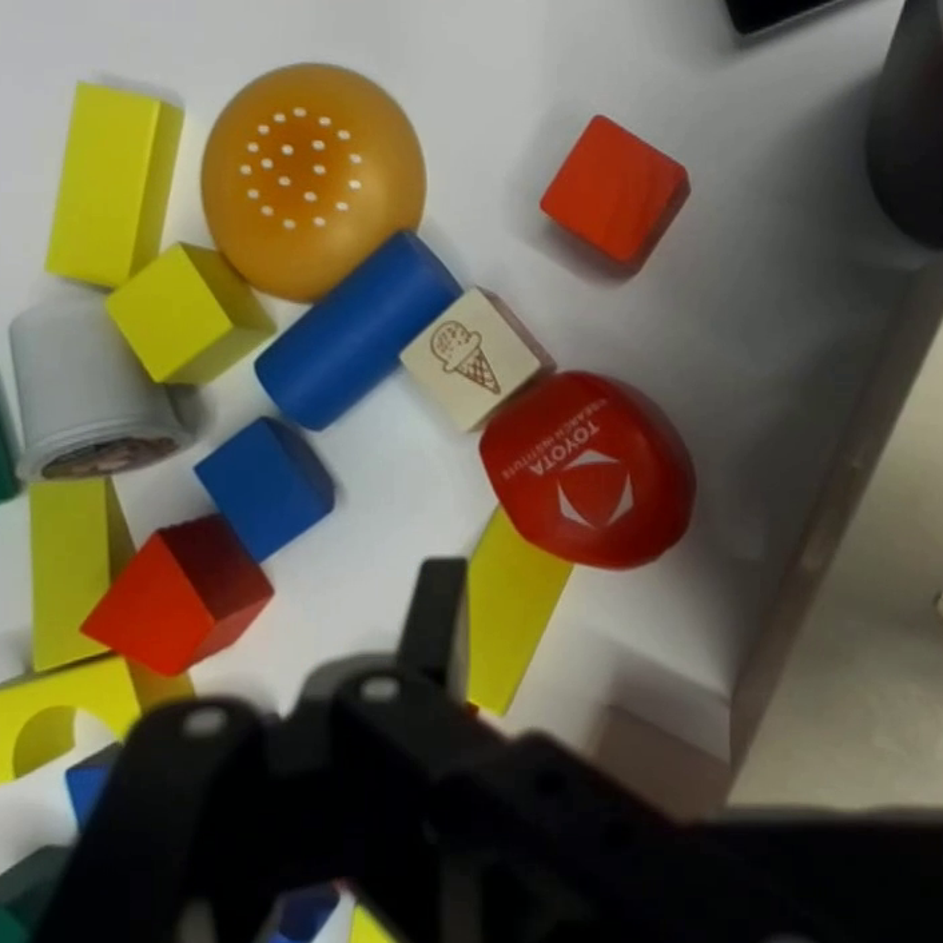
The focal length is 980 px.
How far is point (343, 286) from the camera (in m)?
0.278
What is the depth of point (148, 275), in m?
0.282
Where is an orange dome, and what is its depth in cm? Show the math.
Position in the image: (311, 182)
Opposite edges: (214, 243), (399, 105)
Apparent span = √((399 − 214)² + (243 − 105)²) = 231 px
Real span ≈ 6.8 cm
Distance = focal length × real span ÷ apparent span = 980 × 6.8 ÷ 231 = 28.8 cm
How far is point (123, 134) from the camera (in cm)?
29.5
